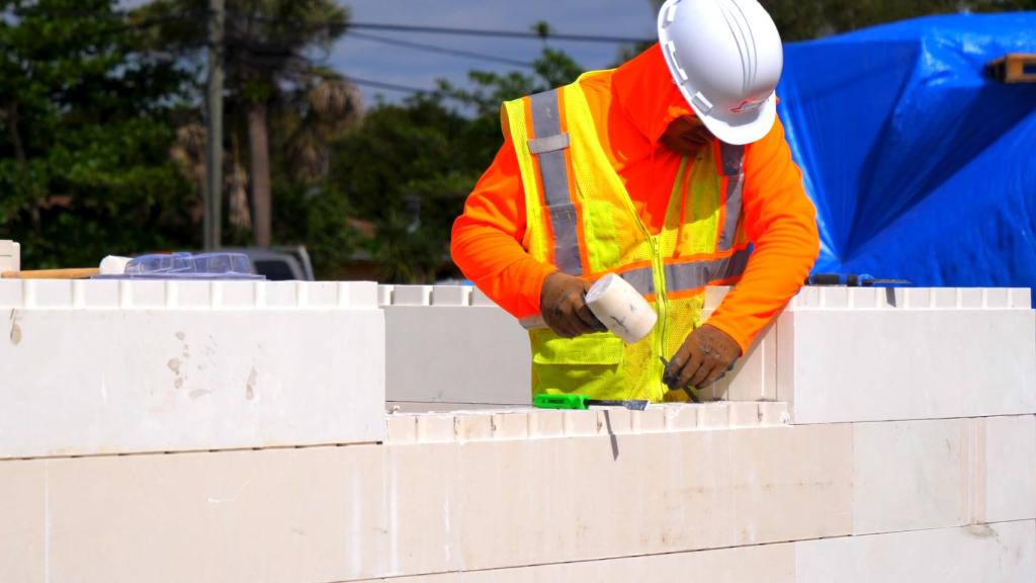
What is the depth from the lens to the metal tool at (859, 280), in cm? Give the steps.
Opposite edges: (807, 279), (911, 282)
Physical span across the line of sight ≈ 37.0 cm
Span in the image = √((911 - 807)² + (282 - 279)²) = 104 px
Focal length ≈ 2840 px
Distance = focal length × physical span / span in the image = 2840 × 37.0 / 104 = 1010.4 cm
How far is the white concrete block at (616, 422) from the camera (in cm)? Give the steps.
Opposite edges: (598, 413), (631, 413)
Physical span across the line of sight ≈ 8.4 cm
Span in the image = 631 - 598 = 33 px
Distance = focal length × physical span / span in the image = 2840 × 8.4 / 33 = 722.9 cm
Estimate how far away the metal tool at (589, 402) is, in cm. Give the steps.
Opposite edges: (532, 401), (648, 403)
Physical span across the line of sight ≈ 30.6 cm
Span in the image = √((648 - 532)² + (403 - 401)²) = 116 px
Distance = focal length × physical span / span in the image = 2840 × 30.6 / 116 = 749.2 cm
